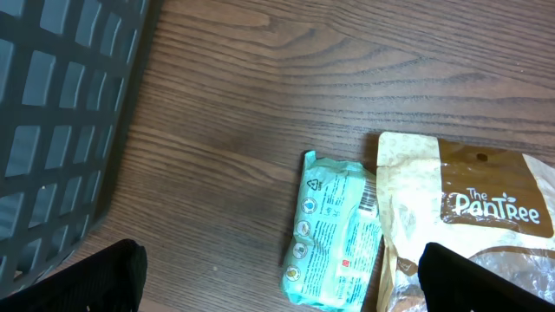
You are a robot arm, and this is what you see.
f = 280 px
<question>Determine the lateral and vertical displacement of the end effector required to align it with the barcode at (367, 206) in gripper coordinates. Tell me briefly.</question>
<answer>Shift 7.2 centimeters right and 6.4 centimeters down.</answer>
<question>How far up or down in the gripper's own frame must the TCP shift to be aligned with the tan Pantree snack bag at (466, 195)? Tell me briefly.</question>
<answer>Shift 3.7 centimeters down.</answer>
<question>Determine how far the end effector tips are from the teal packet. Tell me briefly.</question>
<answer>I estimate 14.5 centimeters.</answer>
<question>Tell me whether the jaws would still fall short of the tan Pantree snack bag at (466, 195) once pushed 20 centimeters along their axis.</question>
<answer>No.</answer>
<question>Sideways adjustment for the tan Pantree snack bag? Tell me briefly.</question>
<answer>For the tan Pantree snack bag: 13.1 centimeters right.</answer>
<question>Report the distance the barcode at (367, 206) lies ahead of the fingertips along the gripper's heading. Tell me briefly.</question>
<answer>Something like 11.5 centimeters.</answer>
